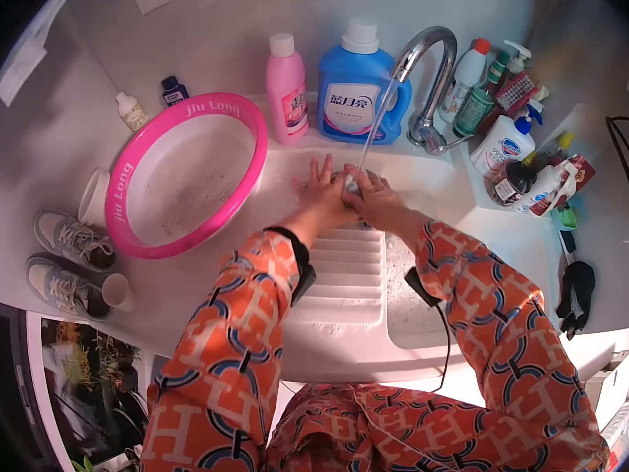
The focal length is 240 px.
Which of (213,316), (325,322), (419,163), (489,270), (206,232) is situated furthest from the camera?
(419,163)

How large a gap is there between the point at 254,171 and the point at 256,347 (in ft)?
0.818

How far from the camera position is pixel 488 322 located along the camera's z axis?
18.6 cm

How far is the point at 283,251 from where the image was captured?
0.270 meters

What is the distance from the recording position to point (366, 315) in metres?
0.378

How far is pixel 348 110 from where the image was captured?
1.340 feet

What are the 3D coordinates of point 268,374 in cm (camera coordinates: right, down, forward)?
(-4.2, 12.1, 18.5)

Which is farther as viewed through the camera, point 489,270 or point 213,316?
point 489,270

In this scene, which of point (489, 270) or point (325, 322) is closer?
point (489, 270)

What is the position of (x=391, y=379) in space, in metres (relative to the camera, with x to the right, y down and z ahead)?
(0.124, 0.235, 0.330)

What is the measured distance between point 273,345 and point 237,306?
0.169 ft

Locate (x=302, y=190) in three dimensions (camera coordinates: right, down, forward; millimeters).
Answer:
(-23, -85, 449)

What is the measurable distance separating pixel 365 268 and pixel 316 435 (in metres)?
0.294

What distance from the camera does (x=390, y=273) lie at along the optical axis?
0.520 m

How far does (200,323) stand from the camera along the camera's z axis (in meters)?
0.182

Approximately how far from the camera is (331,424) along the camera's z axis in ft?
0.678

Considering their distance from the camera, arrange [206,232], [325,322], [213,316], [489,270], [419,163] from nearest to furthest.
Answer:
[213,316]
[489,270]
[206,232]
[325,322]
[419,163]

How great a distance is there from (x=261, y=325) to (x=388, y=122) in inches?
17.05

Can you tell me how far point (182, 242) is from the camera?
0.302m

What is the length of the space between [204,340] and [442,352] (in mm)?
376

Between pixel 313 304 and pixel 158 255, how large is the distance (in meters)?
0.259

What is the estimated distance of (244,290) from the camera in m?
0.214

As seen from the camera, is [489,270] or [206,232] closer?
[489,270]
